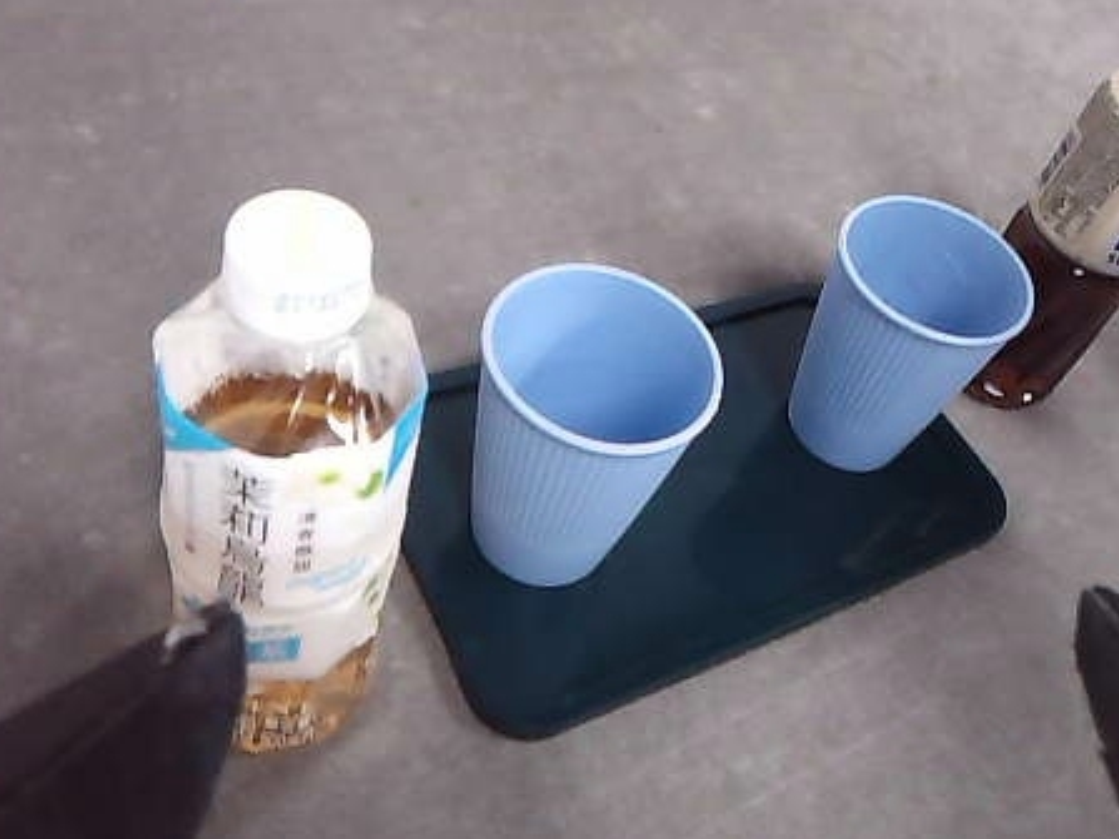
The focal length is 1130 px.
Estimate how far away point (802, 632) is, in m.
0.47
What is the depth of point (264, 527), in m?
0.28
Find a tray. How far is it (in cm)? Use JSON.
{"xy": [759, 539], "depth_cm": 49.1}
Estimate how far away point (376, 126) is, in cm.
60.2
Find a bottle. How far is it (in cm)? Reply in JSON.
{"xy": [291, 384], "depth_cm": 26.0}
